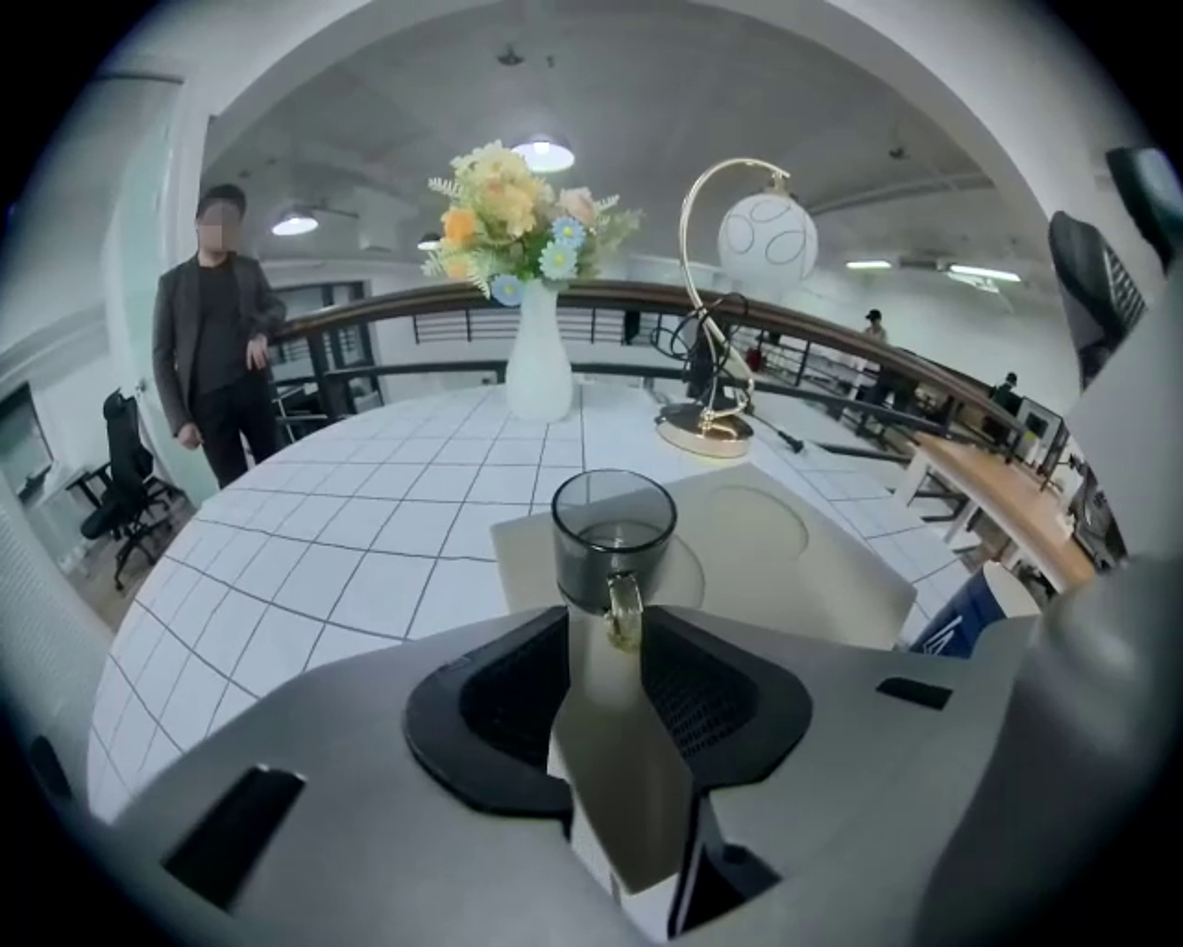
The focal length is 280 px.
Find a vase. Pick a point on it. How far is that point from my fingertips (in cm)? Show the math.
Where the fingertips would meet: at (618, 599), depth ≈ 11.0 cm
Vase: at (540, 389), depth ≈ 37.4 cm
Forward = object depth - fingertip depth = 37.4 - 11.0 = 26.4 cm
Right of the fingertips ≈ -8.9 cm
Down from the fingertips ≈ -16.6 cm
Straight-line distance = √(forward² + right² + down²) = √(26.4² + (-8.9)² + (-16.6)²) = 32.4 cm
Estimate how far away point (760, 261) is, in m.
0.26
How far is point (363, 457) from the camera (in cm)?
29.5
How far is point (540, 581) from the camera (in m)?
0.13
